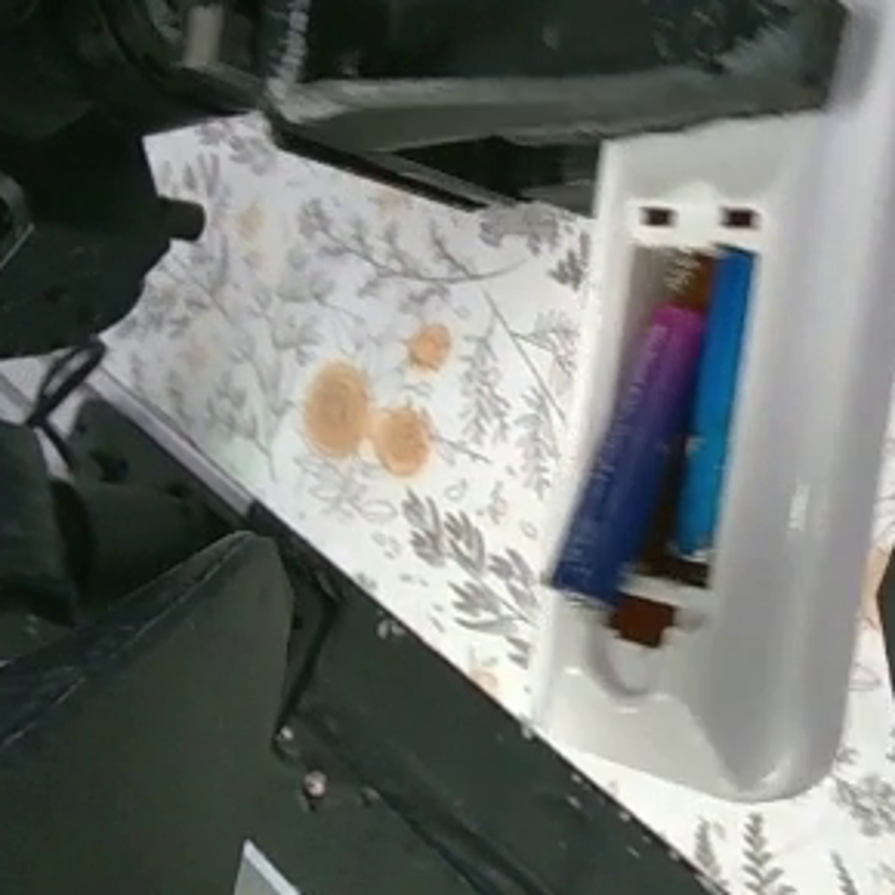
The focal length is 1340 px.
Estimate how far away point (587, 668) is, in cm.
18.4
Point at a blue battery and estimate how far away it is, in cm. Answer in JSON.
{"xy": [736, 273], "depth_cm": 18.0}
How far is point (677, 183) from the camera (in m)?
0.18
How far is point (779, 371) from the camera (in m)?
0.17
